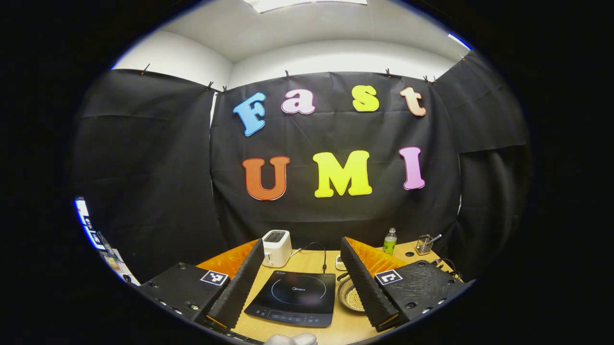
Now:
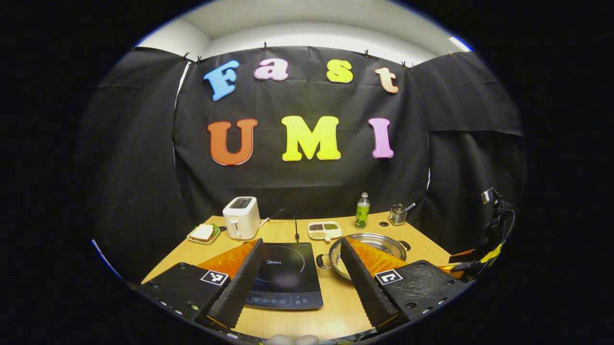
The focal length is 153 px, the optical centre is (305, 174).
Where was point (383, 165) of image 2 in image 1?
[414, 196]
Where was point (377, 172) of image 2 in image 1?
[408, 204]
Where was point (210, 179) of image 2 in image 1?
[246, 211]
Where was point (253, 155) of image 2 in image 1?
[287, 191]
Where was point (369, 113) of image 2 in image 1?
[399, 143]
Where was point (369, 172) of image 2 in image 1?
[400, 205]
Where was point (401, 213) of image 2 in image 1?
[427, 243]
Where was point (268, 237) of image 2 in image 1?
[298, 267]
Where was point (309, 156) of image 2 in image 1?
[340, 192]
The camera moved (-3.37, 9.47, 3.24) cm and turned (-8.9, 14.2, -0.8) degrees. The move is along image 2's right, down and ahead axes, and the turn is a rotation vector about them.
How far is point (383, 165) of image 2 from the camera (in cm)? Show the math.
Same point in image 1: (414, 196)
Lens distortion: too large to triangulate
Estimated depth ≈ 89.4 cm
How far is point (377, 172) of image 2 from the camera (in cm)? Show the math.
Same point in image 1: (408, 204)
Lens distortion: too large to triangulate
Estimated depth ≈ 89.8 cm
